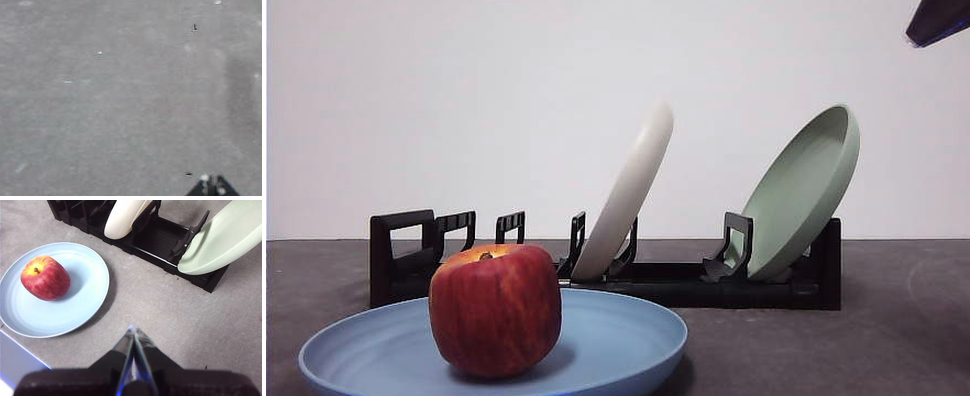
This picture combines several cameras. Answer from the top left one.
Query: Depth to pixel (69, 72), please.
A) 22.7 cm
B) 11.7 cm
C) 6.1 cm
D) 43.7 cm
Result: D
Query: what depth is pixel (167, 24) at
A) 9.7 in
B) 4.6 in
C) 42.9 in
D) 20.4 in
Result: D
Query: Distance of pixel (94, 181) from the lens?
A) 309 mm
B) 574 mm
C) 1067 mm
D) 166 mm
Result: A
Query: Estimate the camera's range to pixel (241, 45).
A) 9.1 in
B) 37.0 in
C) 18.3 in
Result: C
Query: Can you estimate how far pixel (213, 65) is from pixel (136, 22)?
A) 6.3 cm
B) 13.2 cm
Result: B
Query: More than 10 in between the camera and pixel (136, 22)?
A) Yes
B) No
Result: A
